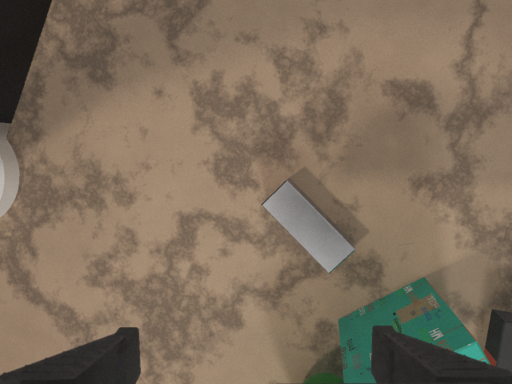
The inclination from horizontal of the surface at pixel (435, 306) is 90 degrees.
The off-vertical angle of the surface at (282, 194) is 90 degrees.
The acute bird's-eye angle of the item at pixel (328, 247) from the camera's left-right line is 45 degrees.
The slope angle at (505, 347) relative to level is 1 degree.
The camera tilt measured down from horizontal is 80 degrees.
